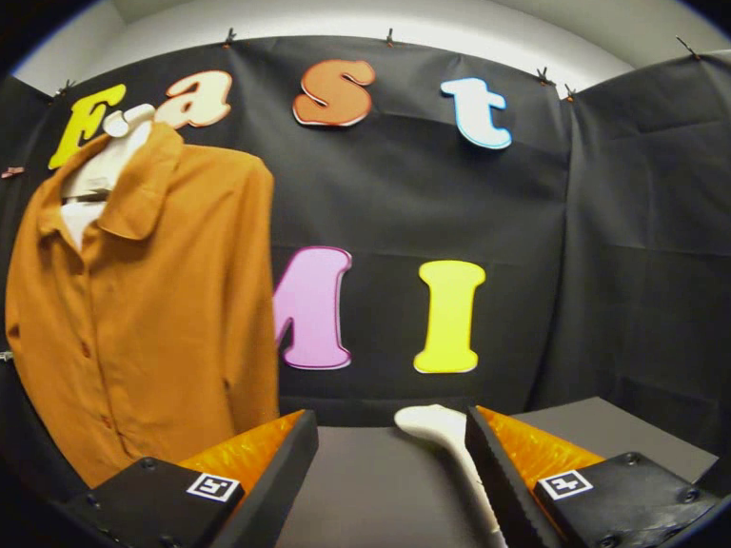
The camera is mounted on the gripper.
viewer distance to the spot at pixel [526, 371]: 81 cm.
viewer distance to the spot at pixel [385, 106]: 70 cm.
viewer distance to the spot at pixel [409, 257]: 74 cm.
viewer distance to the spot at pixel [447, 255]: 75 cm.
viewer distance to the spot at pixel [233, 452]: 9 cm.
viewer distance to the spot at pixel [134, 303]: 23 cm.
